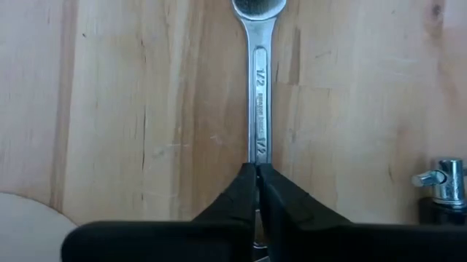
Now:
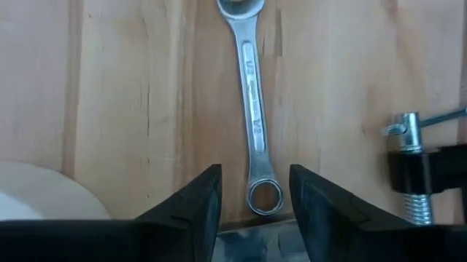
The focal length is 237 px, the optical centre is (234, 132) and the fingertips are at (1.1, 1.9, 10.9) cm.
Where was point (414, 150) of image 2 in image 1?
[455, 205]
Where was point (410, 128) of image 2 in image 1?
[451, 178]
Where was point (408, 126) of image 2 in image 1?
[449, 176]
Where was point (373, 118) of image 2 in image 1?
[403, 164]
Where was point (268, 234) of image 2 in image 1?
out of view
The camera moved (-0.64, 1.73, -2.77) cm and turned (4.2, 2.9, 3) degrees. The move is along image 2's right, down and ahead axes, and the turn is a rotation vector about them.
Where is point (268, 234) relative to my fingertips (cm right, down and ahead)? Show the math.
Same point in image 1: out of view, so can't triangulate
Depth ≈ 11.9 cm
Right of the camera = (x - centre x) · depth / focal length = (268 - 234) · 11.9 / 237 = 1.7 cm
Down from the camera = (y - centre y) · depth / focal length = (234 - 132) · 11.9 / 237 = 5.1 cm
Offset = (right, down, depth) - fingertips = (1.7, 5.1, 11.9) - (1.1, 1.9, 10.9) = (0.6, 3.2, 1.0) cm
Between the fingers? no
